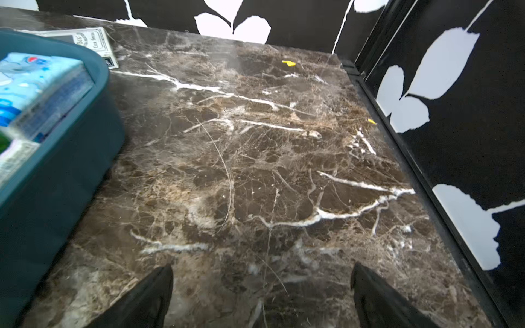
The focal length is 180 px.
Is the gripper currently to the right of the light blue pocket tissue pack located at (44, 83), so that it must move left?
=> Yes.
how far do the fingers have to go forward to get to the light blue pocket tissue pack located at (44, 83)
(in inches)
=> Still 3.2 inches.
